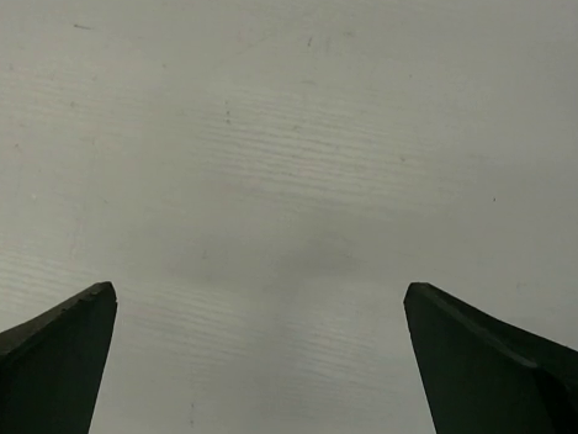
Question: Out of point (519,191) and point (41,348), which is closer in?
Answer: point (41,348)

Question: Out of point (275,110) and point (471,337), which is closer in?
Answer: point (471,337)

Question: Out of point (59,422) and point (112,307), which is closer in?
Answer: point (59,422)

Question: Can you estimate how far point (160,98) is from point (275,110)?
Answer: about 6 centimeters

